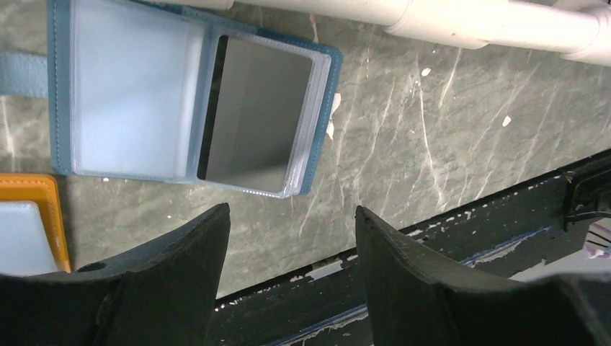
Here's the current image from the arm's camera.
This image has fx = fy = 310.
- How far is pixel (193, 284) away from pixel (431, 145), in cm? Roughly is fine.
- Around 23 cm
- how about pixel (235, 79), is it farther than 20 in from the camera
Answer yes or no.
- No
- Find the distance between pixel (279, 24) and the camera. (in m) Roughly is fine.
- Around 0.19 m
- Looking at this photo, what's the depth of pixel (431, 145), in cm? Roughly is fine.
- Around 26 cm
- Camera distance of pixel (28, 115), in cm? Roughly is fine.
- Around 17 cm
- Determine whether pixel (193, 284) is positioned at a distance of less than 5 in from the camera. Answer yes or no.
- Yes
